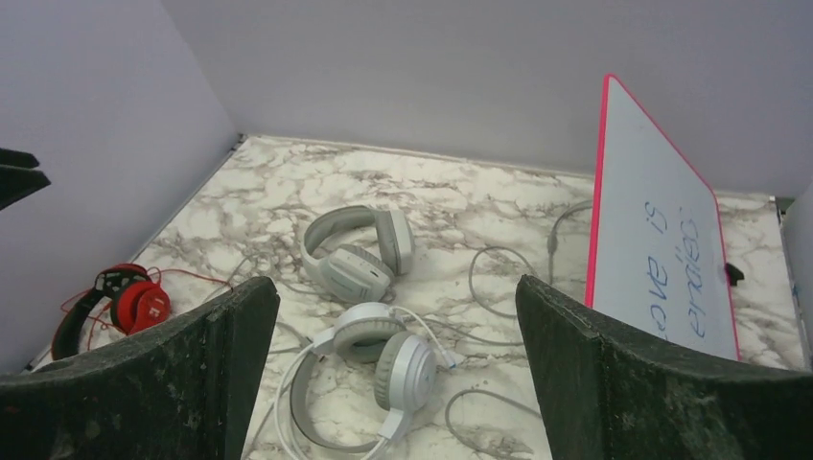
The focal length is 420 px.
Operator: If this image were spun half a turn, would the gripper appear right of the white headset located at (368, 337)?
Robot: no
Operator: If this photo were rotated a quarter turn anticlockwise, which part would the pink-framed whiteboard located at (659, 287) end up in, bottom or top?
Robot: top
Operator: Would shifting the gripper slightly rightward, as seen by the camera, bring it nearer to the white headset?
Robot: no
